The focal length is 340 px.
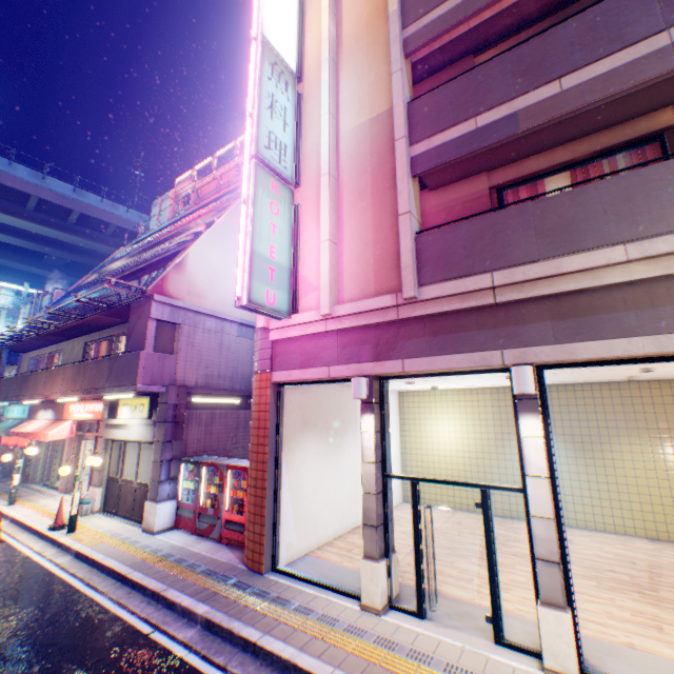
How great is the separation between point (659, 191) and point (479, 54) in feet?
19.5

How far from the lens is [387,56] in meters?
8.15

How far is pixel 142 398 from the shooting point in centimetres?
1173

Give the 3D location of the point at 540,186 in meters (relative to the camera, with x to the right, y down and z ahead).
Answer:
(4.29, -3.16, 7.10)

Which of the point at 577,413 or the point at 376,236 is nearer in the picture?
the point at 376,236

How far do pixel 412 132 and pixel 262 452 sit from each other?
7.93m

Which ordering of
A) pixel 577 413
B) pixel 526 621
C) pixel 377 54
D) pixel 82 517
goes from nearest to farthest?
1. pixel 526 621
2. pixel 377 54
3. pixel 577 413
4. pixel 82 517

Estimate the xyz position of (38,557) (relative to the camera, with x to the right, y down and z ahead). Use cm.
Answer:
(-790, 584, 891)

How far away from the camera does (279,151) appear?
8352 mm

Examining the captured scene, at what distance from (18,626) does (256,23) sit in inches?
542

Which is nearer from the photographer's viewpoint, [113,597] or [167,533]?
[113,597]

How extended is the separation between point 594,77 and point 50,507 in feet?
65.7

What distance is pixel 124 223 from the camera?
39156 millimetres

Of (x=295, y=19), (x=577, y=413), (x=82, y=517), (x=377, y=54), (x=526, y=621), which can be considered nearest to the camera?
(x=526, y=621)

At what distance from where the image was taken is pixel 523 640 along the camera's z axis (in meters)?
5.27

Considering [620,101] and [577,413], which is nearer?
[620,101]

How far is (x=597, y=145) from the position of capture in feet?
20.9

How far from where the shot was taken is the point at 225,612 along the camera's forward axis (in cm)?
605

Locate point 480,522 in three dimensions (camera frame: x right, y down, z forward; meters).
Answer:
(4.64, 5.99, 10.87)

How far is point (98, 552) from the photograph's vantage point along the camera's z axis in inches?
343

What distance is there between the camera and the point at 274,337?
27.8ft

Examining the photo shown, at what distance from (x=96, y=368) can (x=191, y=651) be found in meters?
10.0

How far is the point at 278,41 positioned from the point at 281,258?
605 centimetres
